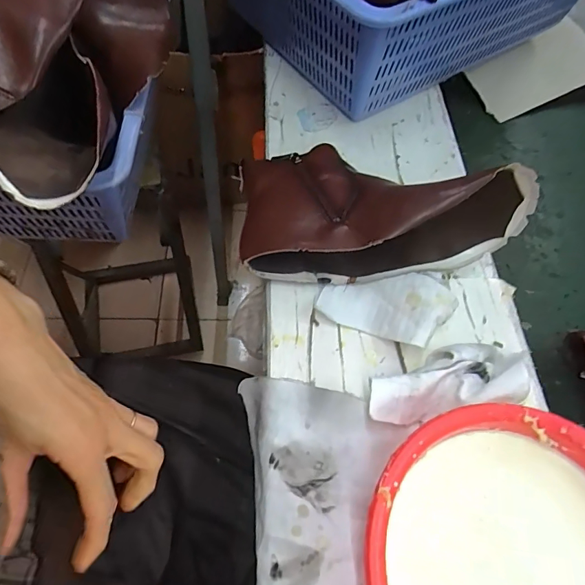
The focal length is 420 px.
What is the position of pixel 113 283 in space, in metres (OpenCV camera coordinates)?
(-0.512, -0.027, 1.208)

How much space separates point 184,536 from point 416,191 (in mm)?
367

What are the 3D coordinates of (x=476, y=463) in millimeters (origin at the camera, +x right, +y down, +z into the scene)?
(129, 120, 295)

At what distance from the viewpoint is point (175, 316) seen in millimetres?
1217

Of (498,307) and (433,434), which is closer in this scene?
(433,434)

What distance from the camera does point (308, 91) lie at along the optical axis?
55.3 cm

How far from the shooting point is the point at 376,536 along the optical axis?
250 millimetres

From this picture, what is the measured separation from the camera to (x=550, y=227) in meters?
0.52

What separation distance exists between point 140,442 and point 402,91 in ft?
1.59

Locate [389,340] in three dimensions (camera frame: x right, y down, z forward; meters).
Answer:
(0.088, 0.043, 0.384)

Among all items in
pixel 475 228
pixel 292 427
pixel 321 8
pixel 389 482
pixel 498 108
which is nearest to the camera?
pixel 389 482

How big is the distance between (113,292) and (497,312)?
107.0 cm

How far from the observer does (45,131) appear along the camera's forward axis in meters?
0.42

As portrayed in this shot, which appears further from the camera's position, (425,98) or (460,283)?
(425,98)

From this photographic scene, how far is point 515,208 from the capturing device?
1.231 feet

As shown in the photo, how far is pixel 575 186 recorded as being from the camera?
55.7 centimetres

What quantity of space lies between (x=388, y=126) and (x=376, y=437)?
1.254 ft

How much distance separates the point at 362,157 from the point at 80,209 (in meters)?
0.32

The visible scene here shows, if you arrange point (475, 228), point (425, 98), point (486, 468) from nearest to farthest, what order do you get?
point (486, 468) → point (475, 228) → point (425, 98)

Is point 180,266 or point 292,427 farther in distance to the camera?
point 180,266

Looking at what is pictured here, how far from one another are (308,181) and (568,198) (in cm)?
36.3

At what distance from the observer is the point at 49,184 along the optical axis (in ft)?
1.17

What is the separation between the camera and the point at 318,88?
1.816 feet
